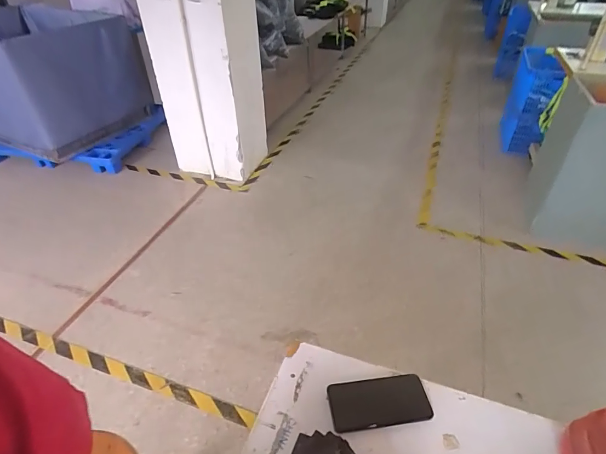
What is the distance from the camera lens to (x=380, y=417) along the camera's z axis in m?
0.61

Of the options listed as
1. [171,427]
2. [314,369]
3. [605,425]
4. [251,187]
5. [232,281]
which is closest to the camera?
[605,425]

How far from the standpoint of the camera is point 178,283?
193.4 centimetres

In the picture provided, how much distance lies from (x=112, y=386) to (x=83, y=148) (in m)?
1.61

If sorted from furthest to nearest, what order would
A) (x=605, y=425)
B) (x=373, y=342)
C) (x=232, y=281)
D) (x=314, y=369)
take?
(x=232, y=281) > (x=373, y=342) > (x=314, y=369) > (x=605, y=425)

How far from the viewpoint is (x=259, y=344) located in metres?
1.63

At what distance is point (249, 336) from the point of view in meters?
1.66

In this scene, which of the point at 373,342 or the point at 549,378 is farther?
the point at 549,378

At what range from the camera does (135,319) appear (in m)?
1.74

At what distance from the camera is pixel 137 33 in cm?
239.0

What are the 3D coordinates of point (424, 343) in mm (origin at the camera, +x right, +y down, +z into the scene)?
(505, 482, 1556)

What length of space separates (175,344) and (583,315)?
206.6 cm

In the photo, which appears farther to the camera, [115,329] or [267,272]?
[267,272]

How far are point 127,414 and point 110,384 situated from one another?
0.15m

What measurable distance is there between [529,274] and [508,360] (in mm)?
497

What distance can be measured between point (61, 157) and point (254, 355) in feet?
6.08

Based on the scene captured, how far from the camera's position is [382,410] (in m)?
0.62

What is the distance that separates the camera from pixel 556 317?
2.03 m

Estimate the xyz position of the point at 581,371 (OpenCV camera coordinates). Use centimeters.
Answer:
(143.4, 74.4, 193.6)

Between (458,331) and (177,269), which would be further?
(177,269)

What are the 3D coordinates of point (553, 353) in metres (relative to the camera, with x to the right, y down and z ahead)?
(1.337, 0.675, 2.007)

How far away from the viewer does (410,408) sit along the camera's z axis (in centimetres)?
61.8

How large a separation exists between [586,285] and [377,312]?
118.4 cm
